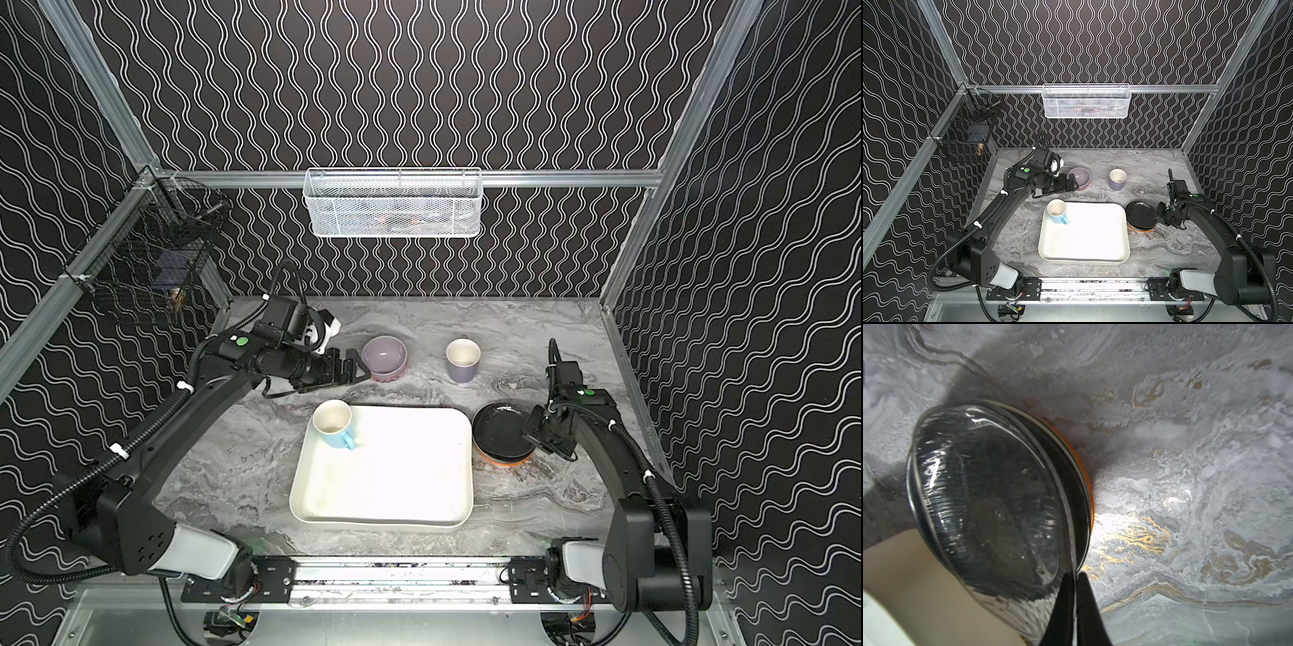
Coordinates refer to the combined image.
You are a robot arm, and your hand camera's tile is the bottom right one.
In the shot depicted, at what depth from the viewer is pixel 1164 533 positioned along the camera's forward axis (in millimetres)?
152

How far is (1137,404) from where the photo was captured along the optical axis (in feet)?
0.413

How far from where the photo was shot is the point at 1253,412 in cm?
11.5

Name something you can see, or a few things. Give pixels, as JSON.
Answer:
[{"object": "glass plate", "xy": [991, 502]}]

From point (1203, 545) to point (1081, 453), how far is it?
121 mm

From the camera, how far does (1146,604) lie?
0.588 feet

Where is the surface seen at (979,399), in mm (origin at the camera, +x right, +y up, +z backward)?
(-81, 66, -146)

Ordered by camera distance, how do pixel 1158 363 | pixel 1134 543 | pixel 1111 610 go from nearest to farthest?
pixel 1158 363 → pixel 1134 543 → pixel 1111 610

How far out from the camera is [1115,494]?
150 millimetres

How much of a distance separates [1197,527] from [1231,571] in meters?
0.047

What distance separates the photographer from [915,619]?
0.452 ft

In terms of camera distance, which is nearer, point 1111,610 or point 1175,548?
point 1175,548

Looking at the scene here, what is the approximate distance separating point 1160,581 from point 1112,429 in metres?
0.135

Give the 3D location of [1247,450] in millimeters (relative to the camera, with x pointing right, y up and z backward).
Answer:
(114, 22, -122)

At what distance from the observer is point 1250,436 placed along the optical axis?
120 millimetres

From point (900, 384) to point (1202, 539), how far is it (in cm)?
28.7

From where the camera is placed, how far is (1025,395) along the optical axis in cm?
13.8
